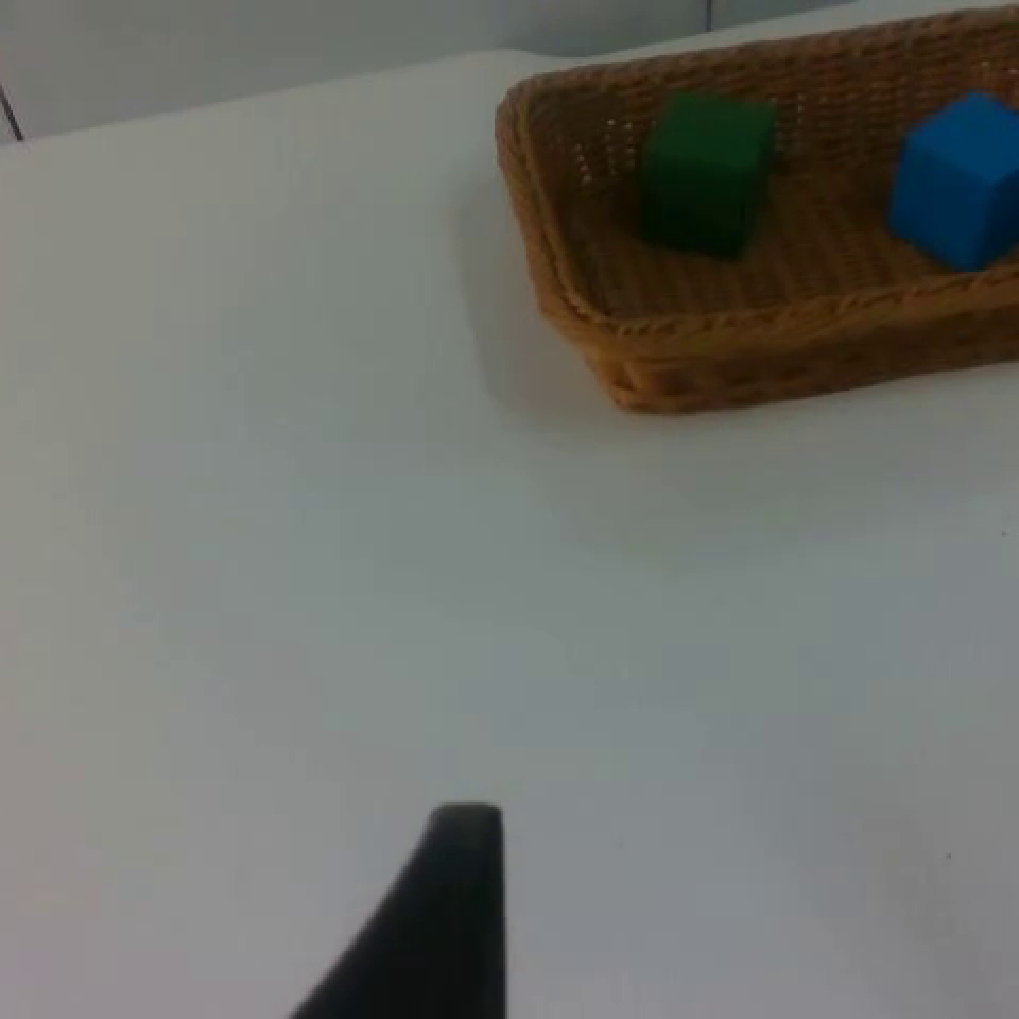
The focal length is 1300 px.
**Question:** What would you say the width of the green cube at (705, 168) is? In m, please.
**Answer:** 0.060 metres

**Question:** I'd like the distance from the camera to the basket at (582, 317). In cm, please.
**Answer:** 49.6 centimetres

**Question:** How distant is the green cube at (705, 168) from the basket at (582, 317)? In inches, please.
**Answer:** 4.6 inches

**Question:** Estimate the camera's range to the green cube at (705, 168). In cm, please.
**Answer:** 56.4 centimetres

